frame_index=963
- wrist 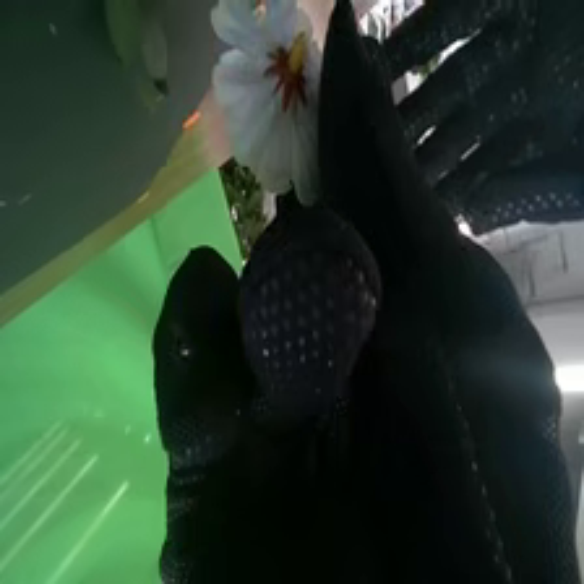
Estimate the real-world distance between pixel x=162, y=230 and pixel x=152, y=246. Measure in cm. 5.0 cm
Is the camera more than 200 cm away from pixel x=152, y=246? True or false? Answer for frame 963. False
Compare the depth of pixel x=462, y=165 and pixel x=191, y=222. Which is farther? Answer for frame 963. Pixel x=191, y=222
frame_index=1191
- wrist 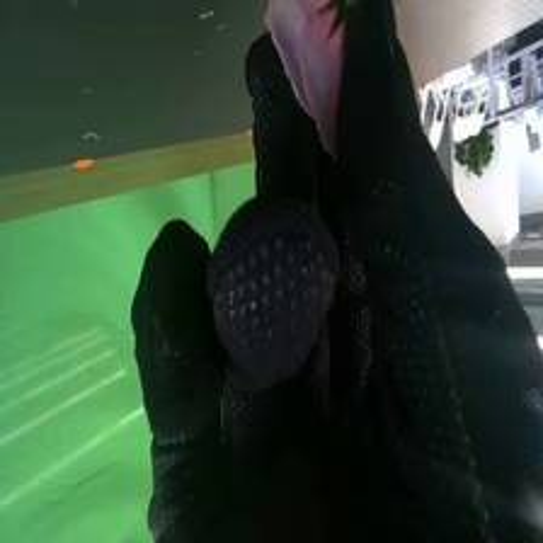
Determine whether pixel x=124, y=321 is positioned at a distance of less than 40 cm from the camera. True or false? False
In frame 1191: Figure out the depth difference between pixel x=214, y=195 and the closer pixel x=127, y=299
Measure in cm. 22.4 cm
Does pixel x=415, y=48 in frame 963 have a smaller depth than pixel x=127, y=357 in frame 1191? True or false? True
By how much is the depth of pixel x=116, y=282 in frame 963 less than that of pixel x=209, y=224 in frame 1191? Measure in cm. 17.1 cm
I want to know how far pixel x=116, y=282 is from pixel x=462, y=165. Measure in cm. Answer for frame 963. 106.8 cm
